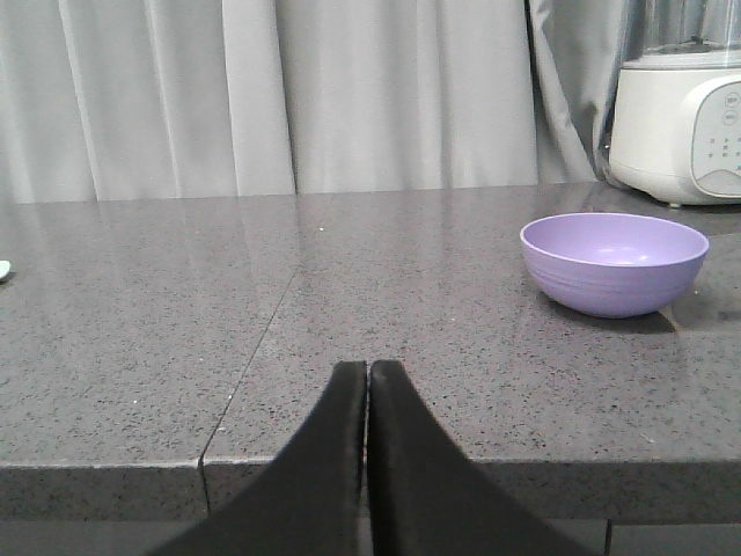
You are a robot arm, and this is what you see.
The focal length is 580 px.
1. Looking at this frame, how far are the fingertips from the lavender bowl in inches? Just the number.
12.9
